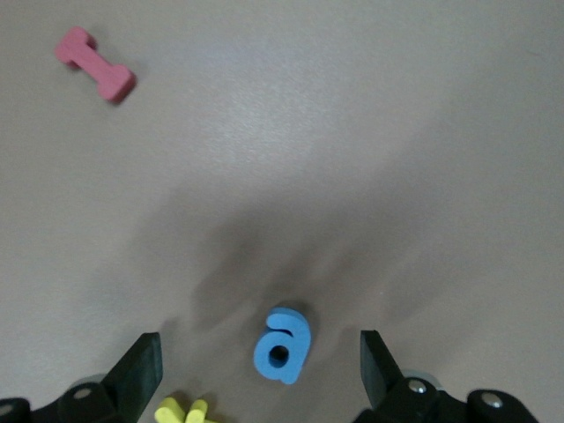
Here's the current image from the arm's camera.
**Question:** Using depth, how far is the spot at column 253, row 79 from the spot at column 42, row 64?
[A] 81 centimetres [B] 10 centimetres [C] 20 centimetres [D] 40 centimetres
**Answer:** [B] 10 centimetres

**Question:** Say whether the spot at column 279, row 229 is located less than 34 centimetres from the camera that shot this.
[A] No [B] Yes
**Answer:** [B] Yes

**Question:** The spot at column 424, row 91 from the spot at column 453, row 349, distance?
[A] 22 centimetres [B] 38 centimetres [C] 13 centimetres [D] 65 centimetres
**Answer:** [C] 13 centimetres

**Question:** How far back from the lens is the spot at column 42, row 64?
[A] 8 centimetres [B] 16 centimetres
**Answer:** [B] 16 centimetres

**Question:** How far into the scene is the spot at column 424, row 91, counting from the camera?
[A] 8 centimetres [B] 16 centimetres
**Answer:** [B] 16 centimetres

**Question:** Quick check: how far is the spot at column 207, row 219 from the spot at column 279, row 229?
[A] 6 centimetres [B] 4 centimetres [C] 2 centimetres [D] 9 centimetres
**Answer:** [B] 4 centimetres

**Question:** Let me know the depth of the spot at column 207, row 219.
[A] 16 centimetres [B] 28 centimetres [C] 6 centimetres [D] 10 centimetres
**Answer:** [A] 16 centimetres

